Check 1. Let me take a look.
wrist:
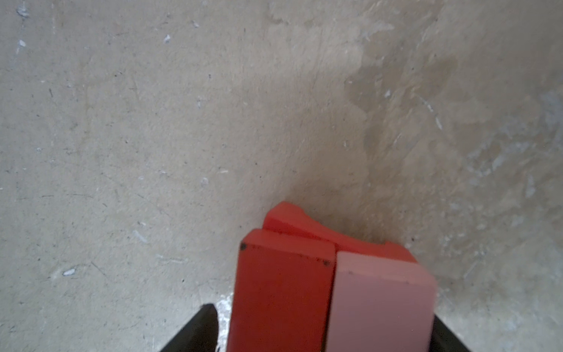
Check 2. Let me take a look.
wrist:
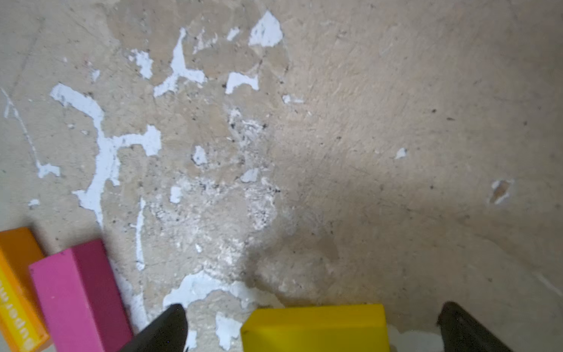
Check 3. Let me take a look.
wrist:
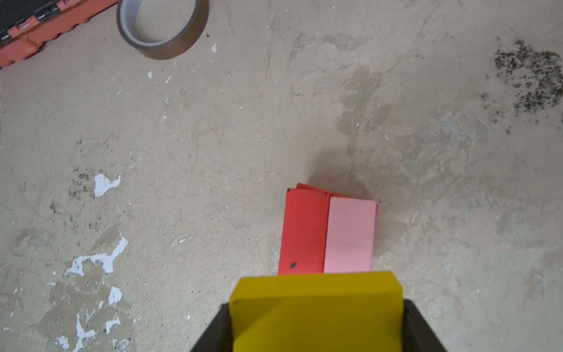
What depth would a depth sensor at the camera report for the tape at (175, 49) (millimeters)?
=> 264
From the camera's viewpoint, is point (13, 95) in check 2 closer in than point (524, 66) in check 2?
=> no
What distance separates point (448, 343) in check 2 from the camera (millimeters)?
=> 82
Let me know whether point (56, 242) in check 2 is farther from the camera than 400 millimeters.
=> no
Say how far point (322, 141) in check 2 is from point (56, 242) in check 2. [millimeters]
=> 155
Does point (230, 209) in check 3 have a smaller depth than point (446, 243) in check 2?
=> no
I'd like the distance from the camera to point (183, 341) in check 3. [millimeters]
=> 228
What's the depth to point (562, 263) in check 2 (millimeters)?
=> 81
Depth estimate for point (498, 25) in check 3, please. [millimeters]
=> 188
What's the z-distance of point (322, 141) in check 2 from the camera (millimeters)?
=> 107
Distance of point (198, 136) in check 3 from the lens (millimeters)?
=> 251
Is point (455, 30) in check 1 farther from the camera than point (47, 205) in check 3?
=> no
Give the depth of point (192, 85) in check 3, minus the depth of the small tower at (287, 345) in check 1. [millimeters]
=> 183
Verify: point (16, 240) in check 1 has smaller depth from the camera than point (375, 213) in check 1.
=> no
